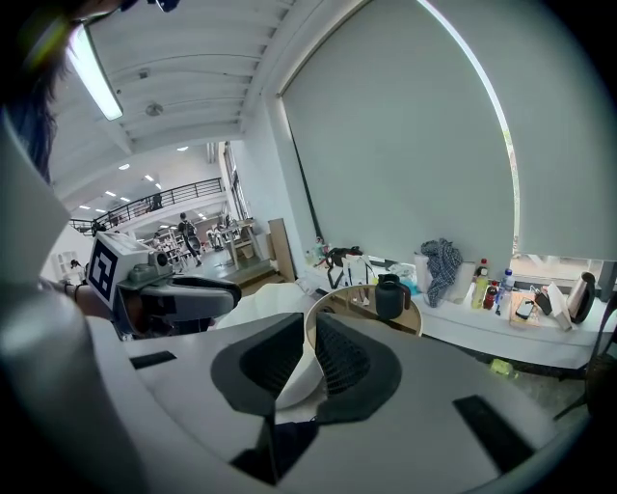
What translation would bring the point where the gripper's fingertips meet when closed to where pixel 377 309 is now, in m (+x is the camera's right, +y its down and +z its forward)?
(0.344, 0.275, 0.553)

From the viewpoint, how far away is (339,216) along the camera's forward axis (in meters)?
1.38

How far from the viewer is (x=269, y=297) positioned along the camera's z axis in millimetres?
1150

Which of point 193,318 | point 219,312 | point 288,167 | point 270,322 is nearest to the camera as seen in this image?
point 270,322

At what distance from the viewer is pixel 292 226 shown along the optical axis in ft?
5.68

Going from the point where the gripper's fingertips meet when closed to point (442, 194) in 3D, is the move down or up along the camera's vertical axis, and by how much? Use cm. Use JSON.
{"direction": "up", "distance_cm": 32.5}

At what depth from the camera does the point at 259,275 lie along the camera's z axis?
2.39 m

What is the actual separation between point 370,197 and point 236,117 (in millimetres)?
2636

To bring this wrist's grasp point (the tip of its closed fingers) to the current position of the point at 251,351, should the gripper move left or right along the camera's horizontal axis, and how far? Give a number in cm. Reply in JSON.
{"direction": "left", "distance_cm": 1.9}

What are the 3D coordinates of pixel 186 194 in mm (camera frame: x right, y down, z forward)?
(-5884, -2353, 5541)

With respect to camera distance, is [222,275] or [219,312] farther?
[222,275]

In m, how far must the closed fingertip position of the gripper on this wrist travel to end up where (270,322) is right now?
0.03

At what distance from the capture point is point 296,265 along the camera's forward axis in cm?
203.1

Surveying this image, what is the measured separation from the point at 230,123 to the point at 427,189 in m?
3.08

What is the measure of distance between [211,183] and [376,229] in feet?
25.98

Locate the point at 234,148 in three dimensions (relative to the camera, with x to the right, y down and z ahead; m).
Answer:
(-1.792, -2.276, 2.885)

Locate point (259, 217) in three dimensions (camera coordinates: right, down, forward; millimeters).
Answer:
(-990, -517, 2764)

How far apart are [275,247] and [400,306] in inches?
84.13

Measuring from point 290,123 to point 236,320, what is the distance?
215.0 cm

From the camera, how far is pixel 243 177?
2.91m

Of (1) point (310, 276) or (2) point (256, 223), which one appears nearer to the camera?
(1) point (310, 276)

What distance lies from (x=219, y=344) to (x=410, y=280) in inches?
44.06

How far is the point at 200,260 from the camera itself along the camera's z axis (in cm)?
400.2

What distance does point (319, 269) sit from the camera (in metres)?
1.54

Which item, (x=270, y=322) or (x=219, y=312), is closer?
(x=270, y=322)

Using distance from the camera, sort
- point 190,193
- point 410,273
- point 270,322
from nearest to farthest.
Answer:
point 270,322
point 410,273
point 190,193

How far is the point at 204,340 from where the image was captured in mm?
50
